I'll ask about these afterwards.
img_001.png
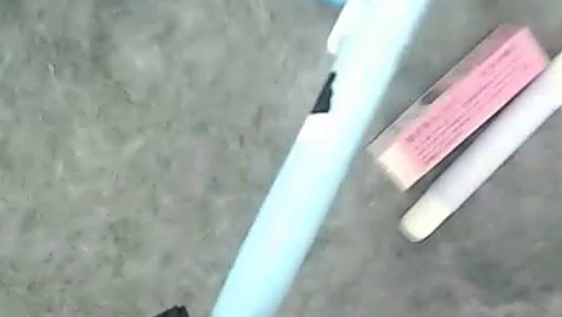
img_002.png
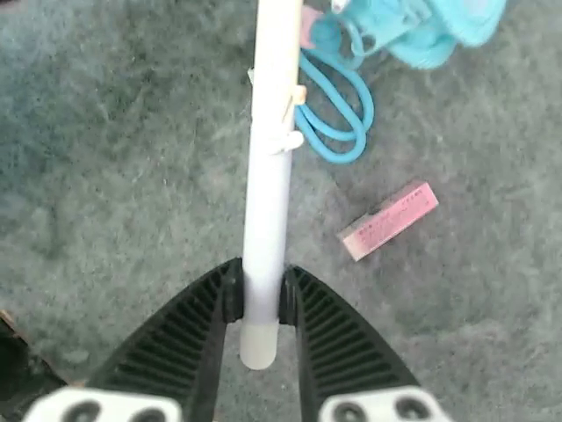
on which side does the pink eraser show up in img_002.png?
right
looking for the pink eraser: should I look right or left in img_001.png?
right
